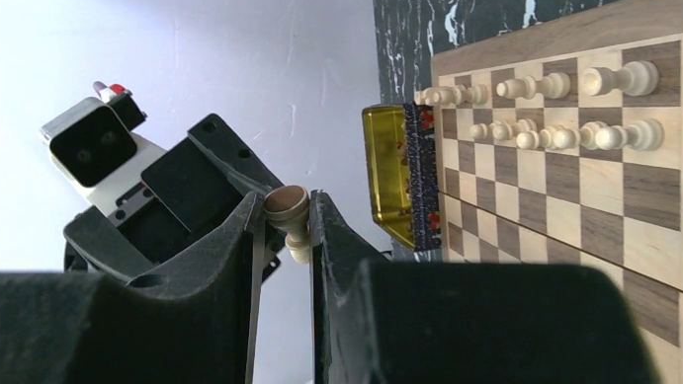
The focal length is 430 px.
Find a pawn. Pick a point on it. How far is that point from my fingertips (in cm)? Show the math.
Where the fingertips would meet: pixel (287, 202), depth ≈ 14.9 cm
Pawn: pixel (640, 136), depth ≈ 20.5 cm
Forward = object depth − fingertip depth = 20.5 − 14.9 = 5.6 cm
Right of the fingertips ≈ 16.7 cm
Down from the fingertips ≈ -2.5 cm
Total distance = √(forward² + right² + down²) = √(5.6² + 16.7² + (-2.5)²) = 17.8 cm
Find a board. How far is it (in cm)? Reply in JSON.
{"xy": [584, 206], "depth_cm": 25.7}
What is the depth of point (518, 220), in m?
0.32
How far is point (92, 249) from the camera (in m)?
0.22
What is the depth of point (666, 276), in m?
0.21
